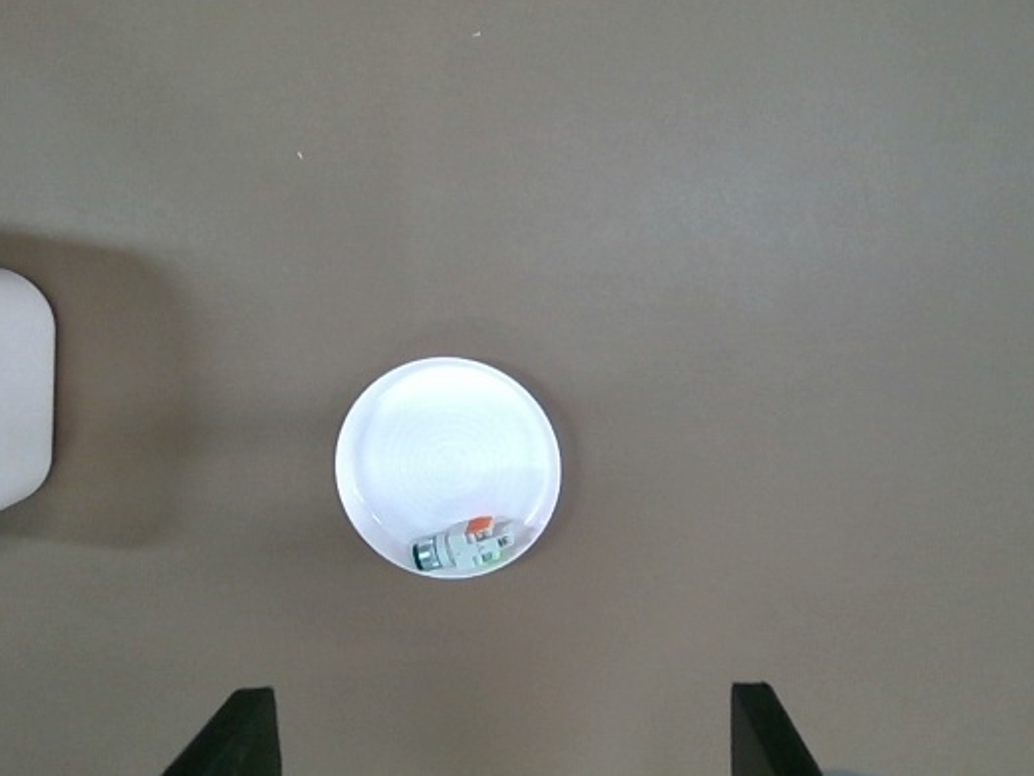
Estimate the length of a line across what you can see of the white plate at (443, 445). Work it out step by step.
True size ≈ 18.2 cm
Opposite edges: (336, 467), (558, 467)
Apparent size = 558 - 336 = 222 px
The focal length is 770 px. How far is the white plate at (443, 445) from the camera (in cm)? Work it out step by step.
Depth = focal length × true size / apparent size = 770 × 18.2 / 222 = 63.1 cm
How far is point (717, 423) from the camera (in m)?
0.629
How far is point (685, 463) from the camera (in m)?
0.635
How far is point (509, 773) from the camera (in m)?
0.687
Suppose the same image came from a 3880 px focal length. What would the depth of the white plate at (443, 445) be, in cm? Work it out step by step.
Depth = focal length × true size / apparent size = 3880 × 18.2 / 222 = 318.1 cm
